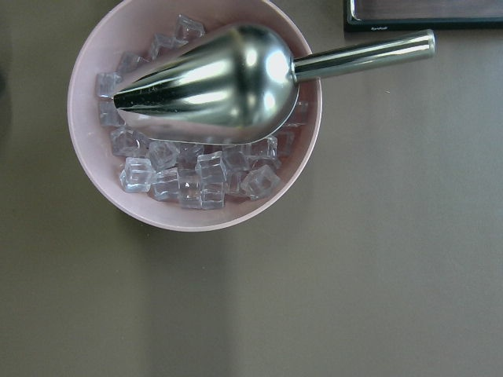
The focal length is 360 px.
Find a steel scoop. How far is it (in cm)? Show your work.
Pixel: (225, 89)
Edge pixels: (252, 24), (293, 108)
Size in the image = sqrt((293 - 252)**2 + (108 - 24)**2) = 93 px
Physical size ~ 6.9 cm
Distance = focal length * physical size / size in the image = 360 * 6.9 / 93 = 26.7 cm
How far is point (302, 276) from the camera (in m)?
0.368
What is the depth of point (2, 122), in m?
0.388
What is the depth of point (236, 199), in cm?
32.6
